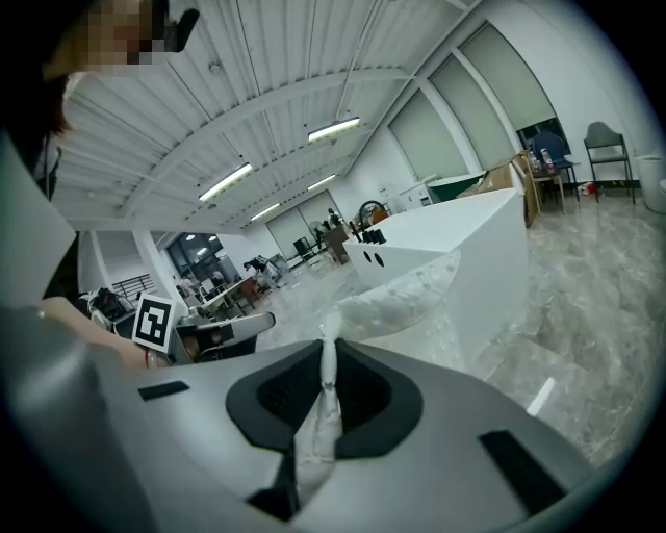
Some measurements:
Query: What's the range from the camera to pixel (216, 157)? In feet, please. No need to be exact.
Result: Pixel (216, 157) sits about 7 feet away.
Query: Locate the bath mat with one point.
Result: I can't see the bath mat here.
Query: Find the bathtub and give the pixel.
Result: (458, 246)
